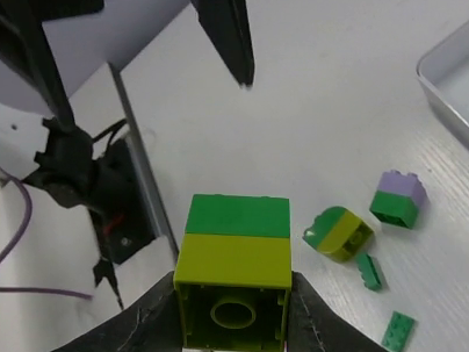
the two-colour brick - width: 31 mm
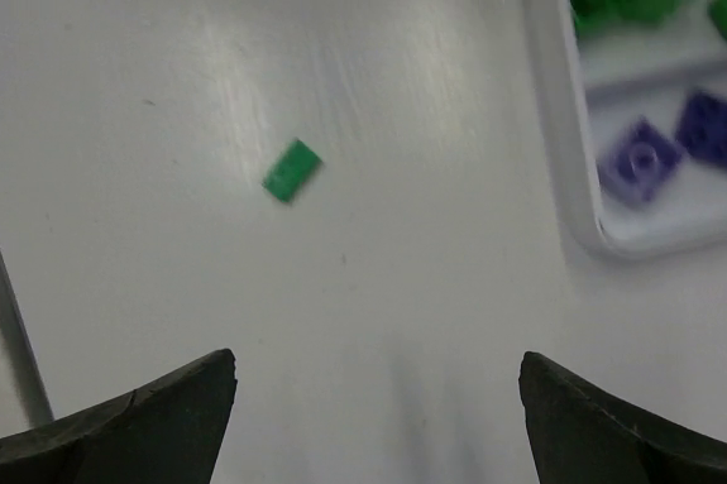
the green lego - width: 20 mm
